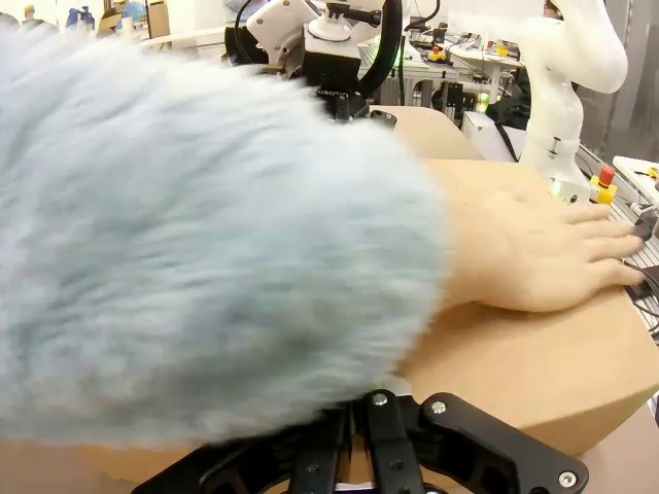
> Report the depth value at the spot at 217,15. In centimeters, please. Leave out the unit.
301.0
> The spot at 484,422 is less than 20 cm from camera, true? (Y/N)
Y
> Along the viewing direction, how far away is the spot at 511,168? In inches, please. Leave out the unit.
12.2
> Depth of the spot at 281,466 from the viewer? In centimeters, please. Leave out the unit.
9.3
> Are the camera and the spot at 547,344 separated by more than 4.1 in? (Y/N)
Y
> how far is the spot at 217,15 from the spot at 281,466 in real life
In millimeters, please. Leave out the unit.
3890
